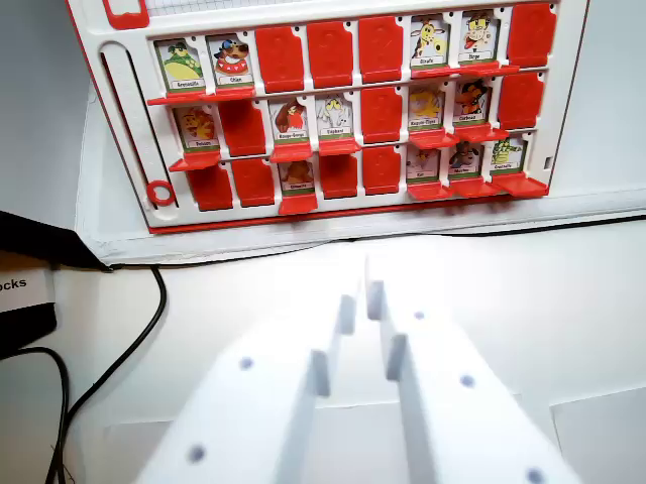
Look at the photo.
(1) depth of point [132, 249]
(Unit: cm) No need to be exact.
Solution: The camera is 28 centimetres from point [132, 249].
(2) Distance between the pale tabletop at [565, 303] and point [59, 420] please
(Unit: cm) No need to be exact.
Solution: The distance is about 38 centimetres.
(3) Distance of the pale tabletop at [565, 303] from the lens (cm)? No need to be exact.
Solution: That's 27 centimetres.
